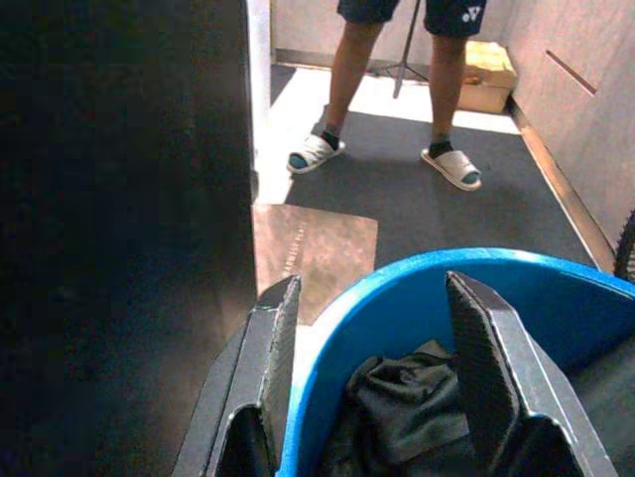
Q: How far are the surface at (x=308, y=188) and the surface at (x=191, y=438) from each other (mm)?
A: It's about 1185 millimeters.
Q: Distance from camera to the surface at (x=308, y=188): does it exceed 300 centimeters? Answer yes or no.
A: no
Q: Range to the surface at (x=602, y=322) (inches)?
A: Estimated at 11.7 inches.
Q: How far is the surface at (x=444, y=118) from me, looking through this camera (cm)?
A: Looks like 132.9 centimeters.
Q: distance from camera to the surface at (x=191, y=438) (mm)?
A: Depth: 65 millimeters.
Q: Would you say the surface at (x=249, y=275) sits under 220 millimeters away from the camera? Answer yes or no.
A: no
